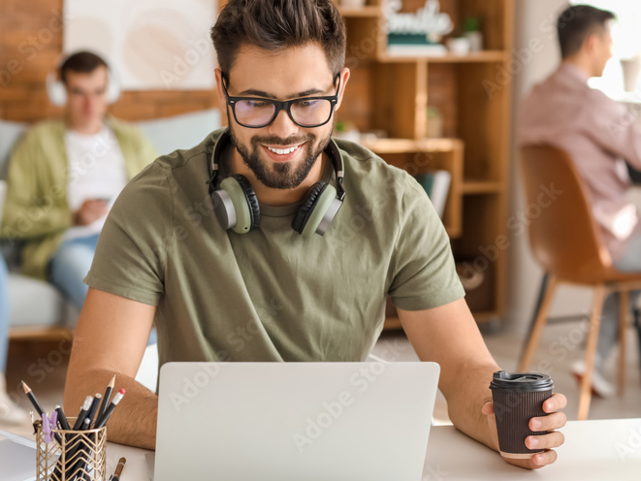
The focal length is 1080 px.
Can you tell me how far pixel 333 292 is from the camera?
1724 mm

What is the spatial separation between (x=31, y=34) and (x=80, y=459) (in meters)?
3.45

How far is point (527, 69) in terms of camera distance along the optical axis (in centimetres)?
486

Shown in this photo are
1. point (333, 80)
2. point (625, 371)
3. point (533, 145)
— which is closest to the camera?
point (333, 80)

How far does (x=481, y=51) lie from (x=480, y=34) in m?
0.11

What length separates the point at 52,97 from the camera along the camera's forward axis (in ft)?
13.3

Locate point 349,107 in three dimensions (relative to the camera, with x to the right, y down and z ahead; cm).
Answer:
(13, -61, 497)

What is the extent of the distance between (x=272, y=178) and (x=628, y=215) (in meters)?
2.35

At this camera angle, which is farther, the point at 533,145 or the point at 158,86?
the point at 158,86

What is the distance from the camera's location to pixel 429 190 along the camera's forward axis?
4570 mm

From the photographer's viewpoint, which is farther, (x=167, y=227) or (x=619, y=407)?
(x=619, y=407)

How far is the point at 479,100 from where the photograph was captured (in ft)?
16.4

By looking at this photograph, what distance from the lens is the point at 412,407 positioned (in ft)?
3.98

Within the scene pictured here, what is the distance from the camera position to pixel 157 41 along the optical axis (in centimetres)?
450

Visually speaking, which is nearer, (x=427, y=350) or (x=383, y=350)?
(x=427, y=350)

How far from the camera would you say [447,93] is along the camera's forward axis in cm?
511

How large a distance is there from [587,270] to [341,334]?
2.07m

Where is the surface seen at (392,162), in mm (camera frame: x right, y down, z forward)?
(328, -358, 4945)

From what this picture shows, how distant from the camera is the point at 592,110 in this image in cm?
369

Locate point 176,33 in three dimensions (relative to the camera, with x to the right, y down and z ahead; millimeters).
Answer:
(-607, -876, 4526)

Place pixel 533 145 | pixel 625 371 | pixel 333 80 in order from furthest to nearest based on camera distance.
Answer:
pixel 625 371, pixel 533 145, pixel 333 80

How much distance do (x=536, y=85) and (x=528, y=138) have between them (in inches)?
8.9

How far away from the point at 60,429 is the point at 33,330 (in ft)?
8.85
